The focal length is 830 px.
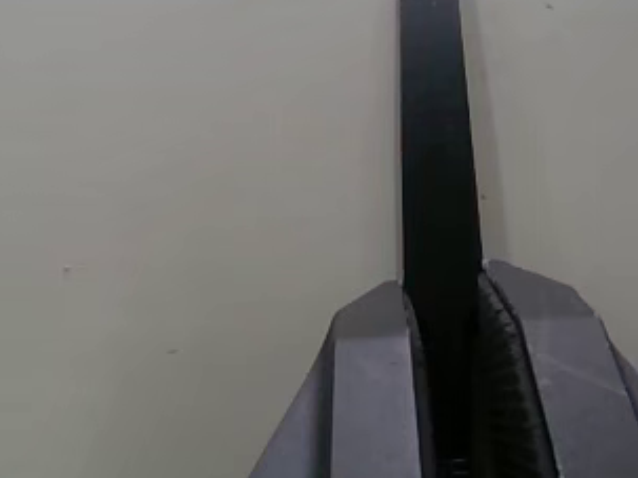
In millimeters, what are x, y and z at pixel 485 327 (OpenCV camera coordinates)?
(17, 9, 85)

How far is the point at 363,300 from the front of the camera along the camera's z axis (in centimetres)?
8.9

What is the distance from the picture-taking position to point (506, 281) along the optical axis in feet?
0.281

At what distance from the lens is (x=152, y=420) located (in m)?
0.102

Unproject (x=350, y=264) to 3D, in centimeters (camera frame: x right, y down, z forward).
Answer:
(0.4, 0.3, 11.1)

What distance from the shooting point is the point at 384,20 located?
5.41 inches

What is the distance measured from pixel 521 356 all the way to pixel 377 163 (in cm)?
5.2

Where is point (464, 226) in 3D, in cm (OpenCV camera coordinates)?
(1.9, -0.2, 10.6)

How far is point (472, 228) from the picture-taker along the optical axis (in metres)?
0.106

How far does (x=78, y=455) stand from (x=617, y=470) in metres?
0.064

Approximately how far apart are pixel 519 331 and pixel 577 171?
1.84 inches

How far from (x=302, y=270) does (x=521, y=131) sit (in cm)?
3.9

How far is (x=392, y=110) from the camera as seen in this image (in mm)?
126

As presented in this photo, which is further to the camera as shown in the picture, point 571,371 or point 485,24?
point 485,24

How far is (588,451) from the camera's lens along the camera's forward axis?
0.210 feet

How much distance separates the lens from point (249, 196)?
0.120m

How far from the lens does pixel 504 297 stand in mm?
82

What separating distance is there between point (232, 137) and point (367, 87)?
22 mm
